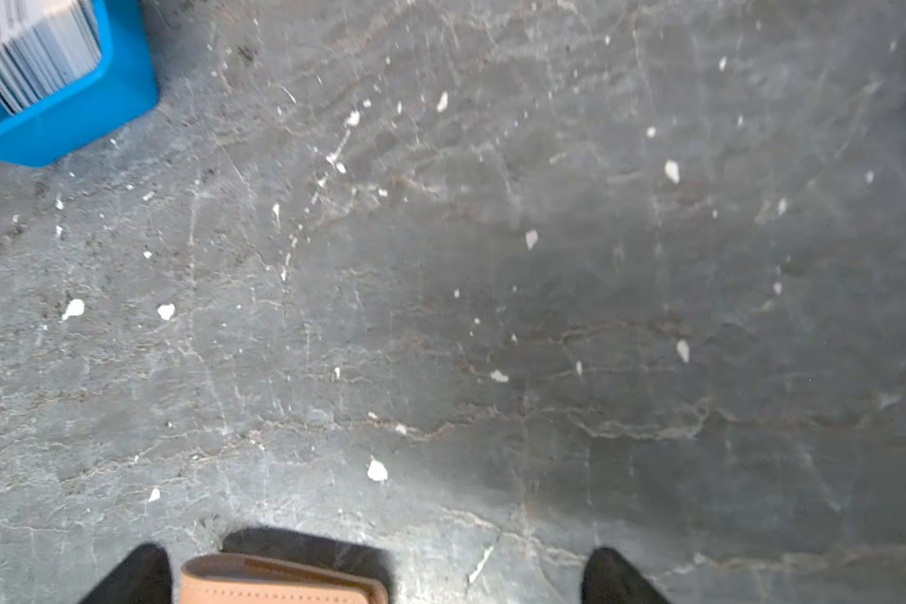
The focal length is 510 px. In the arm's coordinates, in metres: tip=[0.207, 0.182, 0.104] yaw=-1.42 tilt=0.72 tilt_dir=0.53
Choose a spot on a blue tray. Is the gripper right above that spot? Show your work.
Blue tray: pixel (108, 96)
Going straight down, the gripper lands at: (451, 481)
Gap right in the image ~ -0.138 m
Gap up in the image ~ 0.145 m
Image right, in the arm's axes = (cos(yaw), sin(yaw)) = (cos(-1.42), sin(-1.42)) = (0.150, -0.989)
Image up, in the arm's axes = (-sin(yaw), cos(yaw)) = (0.989, 0.150)
Move = gap right * image right + gap up * image up = -0.138 * (0.150, -0.989) + 0.145 * (0.989, 0.150) = (0.123, 0.158) m
Goal = tip + move = (0.207, 0.182) + (0.123, 0.158) = (0.330, 0.340) m
Length of the move = sqrt(0.123**2 + 0.158**2) = 0.200 m
Lined up (within 0.02 m)? 0.200 >= 0.02, so no
